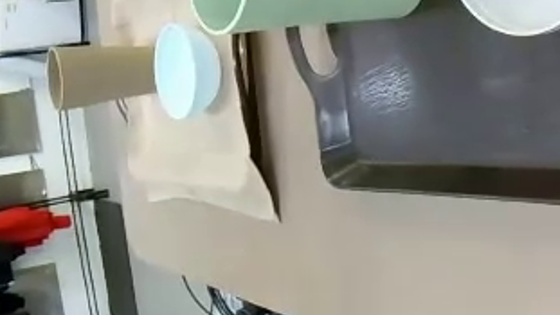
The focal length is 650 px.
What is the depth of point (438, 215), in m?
0.51
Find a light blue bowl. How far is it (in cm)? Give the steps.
Pixel: (188, 69)
Edges: (188, 27), (188, 117)
Apparent span = 117 − 27 = 90 px
True span ≈ 10.3 cm
Distance from the camera = focal length × true span / apparent span = 650 × 10.3 / 90 = 74.4 cm
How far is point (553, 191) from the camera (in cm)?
38.2
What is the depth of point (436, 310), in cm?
53.1
